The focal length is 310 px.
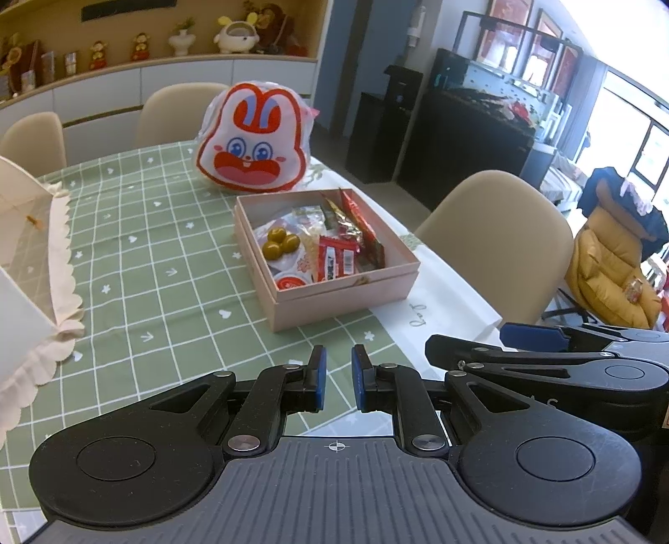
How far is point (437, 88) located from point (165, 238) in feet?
7.28

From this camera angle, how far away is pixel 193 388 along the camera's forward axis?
0.08m

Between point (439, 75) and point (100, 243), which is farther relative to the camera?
point (439, 75)

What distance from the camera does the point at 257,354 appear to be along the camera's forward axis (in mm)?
328

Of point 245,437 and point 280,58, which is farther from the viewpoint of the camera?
point 280,58

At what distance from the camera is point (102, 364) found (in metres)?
0.27

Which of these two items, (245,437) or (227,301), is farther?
(227,301)

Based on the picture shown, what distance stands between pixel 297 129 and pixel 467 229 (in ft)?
1.67

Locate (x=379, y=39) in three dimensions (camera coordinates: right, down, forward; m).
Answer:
(0.419, -2.274, 2.363)

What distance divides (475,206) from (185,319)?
0.72 meters

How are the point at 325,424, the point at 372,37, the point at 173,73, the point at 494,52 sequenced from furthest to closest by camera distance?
1. the point at 372,37
2. the point at 494,52
3. the point at 173,73
4. the point at 325,424

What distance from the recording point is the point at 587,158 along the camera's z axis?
2941 mm

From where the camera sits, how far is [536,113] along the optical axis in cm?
155.0

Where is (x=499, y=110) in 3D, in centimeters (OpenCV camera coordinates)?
(112.8, -114.6, 172.4)

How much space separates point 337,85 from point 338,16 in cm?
79.5

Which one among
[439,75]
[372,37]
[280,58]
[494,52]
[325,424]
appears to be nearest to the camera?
[325,424]

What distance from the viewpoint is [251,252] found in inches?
14.80

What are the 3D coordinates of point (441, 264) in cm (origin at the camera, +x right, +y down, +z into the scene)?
(17.3, -2.0, 49.3)

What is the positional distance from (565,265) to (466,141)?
5.398 ft

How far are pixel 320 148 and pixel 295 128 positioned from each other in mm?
2470

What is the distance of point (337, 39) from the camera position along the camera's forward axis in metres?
2.52

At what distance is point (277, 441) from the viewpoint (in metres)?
0.06

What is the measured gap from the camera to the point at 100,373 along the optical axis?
25.8 cm
